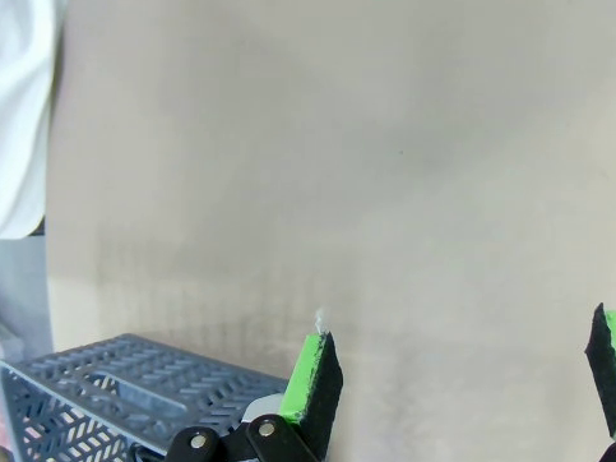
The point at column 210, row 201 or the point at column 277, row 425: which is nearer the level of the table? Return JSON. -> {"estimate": "point at column 210, row 201"}
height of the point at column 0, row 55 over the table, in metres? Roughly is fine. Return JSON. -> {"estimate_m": 0.06}
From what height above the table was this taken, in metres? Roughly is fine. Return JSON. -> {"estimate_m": 0.27}
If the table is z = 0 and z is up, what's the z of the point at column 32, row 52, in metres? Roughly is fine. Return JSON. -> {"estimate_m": 0.03}
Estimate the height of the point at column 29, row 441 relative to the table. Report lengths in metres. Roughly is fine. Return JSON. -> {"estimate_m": 0.11}
